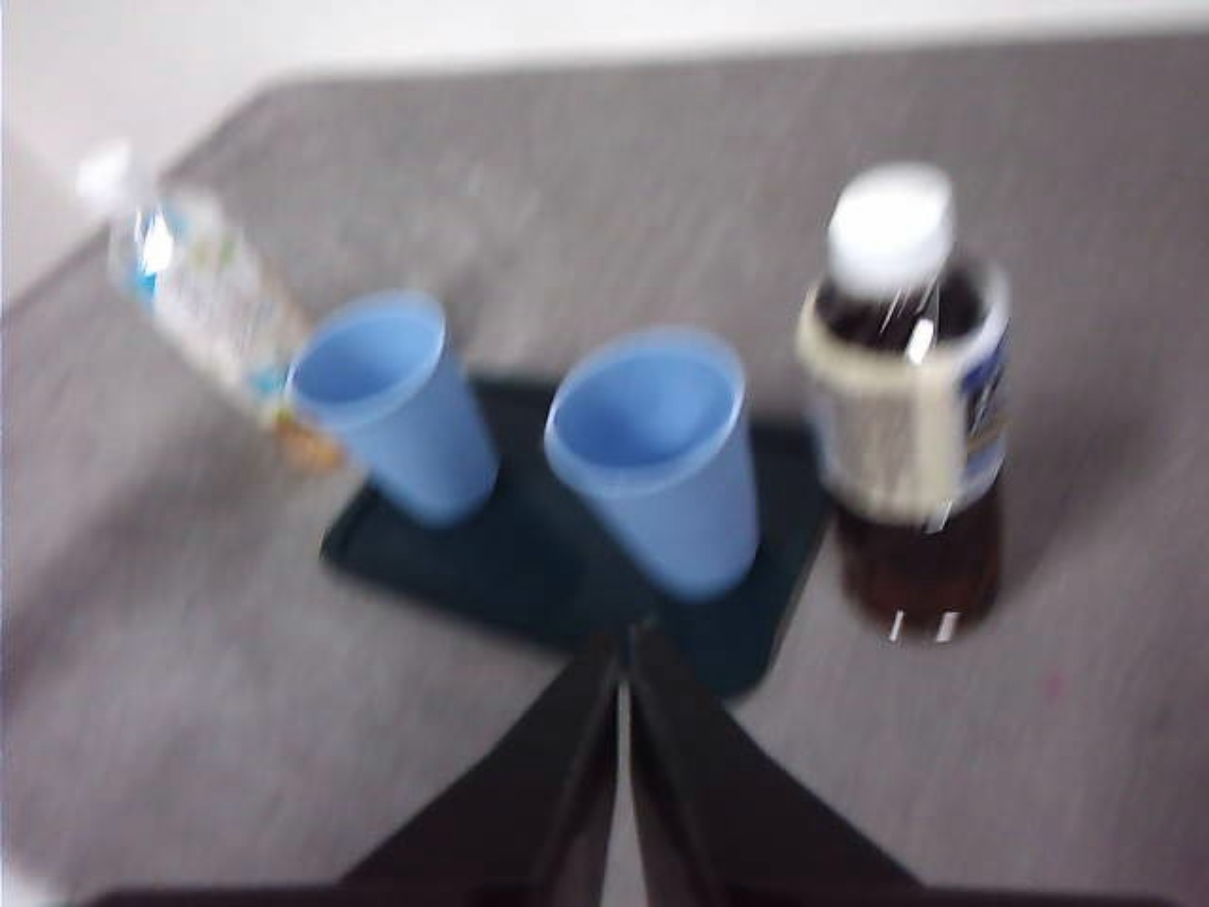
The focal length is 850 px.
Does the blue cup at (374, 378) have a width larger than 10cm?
no
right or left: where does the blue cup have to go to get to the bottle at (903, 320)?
right
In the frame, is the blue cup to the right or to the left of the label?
left
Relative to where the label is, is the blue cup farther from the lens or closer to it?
farther
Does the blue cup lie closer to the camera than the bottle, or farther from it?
farther
